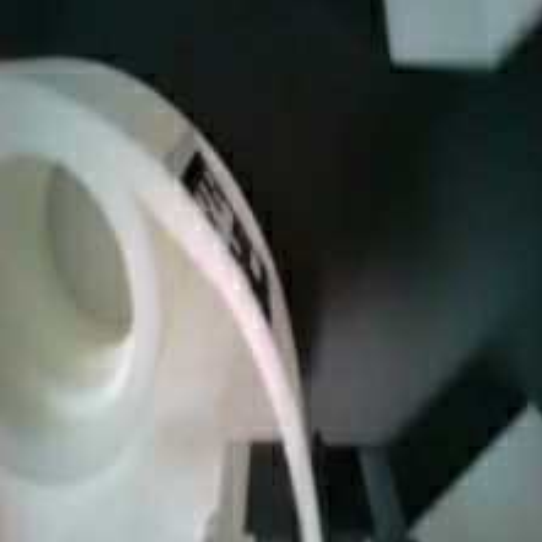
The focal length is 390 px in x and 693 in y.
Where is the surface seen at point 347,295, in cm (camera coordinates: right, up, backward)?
(1.9, -0.4, -9.8)

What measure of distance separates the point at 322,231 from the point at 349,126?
1.5cm

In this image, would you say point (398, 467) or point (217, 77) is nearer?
point (217, 77)

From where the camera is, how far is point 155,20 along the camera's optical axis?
82mm

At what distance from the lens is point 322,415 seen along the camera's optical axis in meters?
0.10

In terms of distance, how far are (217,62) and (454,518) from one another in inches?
3.61

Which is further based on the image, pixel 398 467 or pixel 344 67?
pixel 398 467

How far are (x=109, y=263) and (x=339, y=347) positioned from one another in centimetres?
5.8

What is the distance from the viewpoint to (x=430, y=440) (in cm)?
10.8

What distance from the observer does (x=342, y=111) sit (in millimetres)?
90

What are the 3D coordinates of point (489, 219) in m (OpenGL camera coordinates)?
(0.056, 0.007, -0.099)

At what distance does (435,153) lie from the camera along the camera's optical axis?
3.72 inches

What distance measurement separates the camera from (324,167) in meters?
0.09

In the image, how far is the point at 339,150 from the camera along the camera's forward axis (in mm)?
92

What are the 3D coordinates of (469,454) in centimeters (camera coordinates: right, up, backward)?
(5.7, -3.0, -11.1)

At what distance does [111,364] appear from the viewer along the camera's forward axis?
0.11 meters

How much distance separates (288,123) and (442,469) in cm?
7.1

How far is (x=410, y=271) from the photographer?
0.10 meters

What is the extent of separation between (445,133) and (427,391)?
0.128 ft

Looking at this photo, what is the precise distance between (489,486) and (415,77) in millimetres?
66
